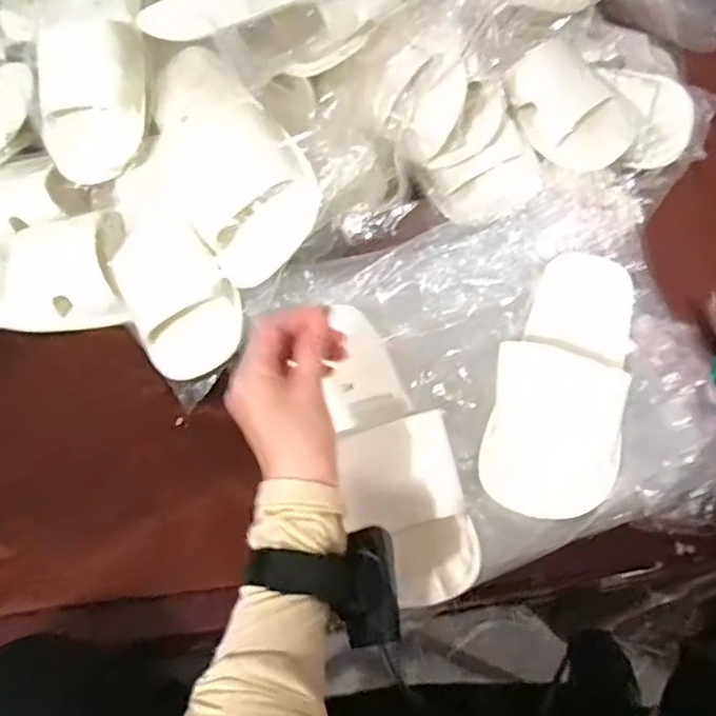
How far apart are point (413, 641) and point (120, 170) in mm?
965

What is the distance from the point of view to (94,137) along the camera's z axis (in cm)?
60.4

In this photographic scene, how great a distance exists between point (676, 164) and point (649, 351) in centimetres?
28.2

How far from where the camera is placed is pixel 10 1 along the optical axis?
28.09 inches

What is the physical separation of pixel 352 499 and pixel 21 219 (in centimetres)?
44.2

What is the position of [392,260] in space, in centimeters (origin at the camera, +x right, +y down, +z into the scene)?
(3.4, -9.6, 62.8)

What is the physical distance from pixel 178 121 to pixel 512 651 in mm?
1037

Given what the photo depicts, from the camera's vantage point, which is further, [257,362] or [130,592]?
[130,592]

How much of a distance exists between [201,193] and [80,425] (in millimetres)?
231

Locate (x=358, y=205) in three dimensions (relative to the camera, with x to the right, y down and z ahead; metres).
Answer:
(0.001, -0.156, 0.654)

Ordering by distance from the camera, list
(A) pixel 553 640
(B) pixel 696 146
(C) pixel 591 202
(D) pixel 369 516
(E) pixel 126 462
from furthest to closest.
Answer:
(A) pixel 553 640 > (B) pixel 696 146 > (C) pixel 591 202 > (E) pixel 126 462 > (D) pixel 369 516

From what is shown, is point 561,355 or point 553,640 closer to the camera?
point 561,355

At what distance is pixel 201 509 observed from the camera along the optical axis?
0.532 metres

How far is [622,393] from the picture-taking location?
1.807ft

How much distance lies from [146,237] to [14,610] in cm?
31.4

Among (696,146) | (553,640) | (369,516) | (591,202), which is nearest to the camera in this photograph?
(369,516)

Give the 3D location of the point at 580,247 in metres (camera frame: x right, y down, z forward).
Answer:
(0.229, -0.113, 0.655)

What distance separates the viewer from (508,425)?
551 mm

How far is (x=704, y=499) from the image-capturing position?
52.5cm

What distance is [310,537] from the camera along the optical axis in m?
0.365

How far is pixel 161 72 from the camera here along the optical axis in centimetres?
60.1

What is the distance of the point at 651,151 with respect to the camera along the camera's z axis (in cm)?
73.0
